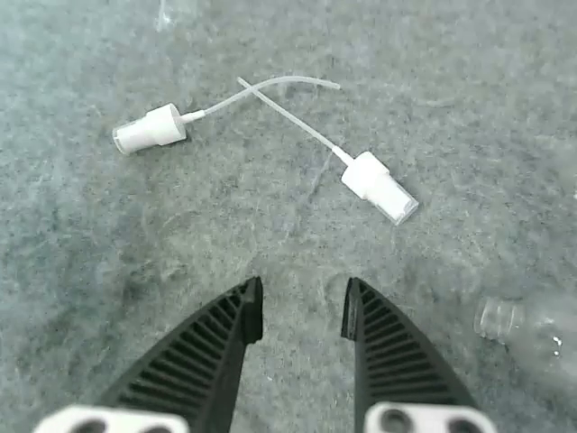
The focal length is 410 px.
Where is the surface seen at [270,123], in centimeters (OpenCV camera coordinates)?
(-1.0, -6.4, 28.3)

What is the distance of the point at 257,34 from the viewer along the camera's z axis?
31.2cm

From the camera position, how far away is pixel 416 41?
29.1 cm

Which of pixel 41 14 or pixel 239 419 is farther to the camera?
pixel 41 14

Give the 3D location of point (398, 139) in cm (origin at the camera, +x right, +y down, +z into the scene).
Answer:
(7.5, -5.0, 26.6)

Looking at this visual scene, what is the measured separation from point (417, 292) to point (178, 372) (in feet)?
0.578

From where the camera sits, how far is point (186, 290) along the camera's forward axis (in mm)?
249

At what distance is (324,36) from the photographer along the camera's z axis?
0.303 metres

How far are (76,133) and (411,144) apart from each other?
9.37 inches

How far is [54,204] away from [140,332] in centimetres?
11.2

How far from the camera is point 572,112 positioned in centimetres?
26.1

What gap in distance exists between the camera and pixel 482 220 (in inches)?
9.57

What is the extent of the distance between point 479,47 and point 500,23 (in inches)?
1.08

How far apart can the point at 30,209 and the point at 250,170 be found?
15.5 centimetres

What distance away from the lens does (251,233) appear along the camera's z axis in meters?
0.257

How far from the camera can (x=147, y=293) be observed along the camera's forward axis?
25.1 cm

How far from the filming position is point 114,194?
27.9 cm

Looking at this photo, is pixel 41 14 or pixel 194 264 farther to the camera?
pixel 41 14

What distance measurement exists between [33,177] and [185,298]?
5.83 inches

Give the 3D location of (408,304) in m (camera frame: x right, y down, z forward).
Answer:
(0.071, 0.051, 0.234)
